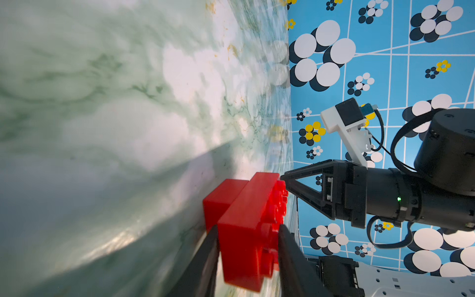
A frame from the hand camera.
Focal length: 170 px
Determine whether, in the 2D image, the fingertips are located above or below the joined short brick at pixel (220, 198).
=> below
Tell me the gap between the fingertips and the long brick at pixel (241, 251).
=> 18 mm
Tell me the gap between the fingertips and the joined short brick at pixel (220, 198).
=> 24 mm
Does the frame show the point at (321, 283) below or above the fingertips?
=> below
